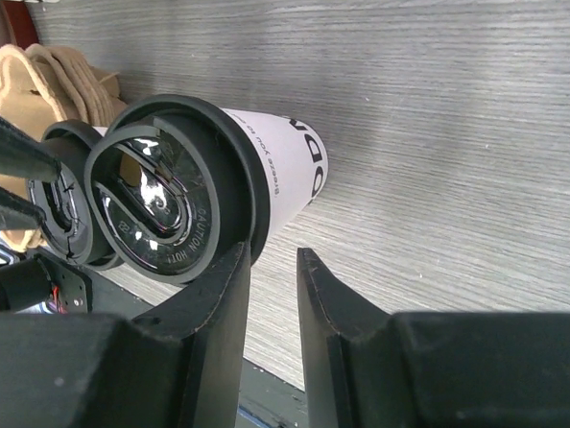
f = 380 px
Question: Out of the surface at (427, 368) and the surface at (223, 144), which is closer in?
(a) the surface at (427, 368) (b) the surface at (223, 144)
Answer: (a) the surface at (427, 368)

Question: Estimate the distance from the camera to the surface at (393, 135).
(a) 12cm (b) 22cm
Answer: (b) 22cm

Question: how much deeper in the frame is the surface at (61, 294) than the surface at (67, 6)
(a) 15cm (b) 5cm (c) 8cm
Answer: (a) 15cm

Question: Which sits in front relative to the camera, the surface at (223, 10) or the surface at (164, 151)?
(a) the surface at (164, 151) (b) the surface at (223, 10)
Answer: (a) the surface at (164, 151)

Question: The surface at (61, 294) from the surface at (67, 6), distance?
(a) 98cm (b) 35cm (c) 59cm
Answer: (b) 35cm

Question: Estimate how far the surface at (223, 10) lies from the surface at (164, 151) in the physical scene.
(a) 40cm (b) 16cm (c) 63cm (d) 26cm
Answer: (b) 16cm

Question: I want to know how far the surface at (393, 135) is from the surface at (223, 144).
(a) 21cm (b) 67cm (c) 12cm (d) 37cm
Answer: (c) 12cm

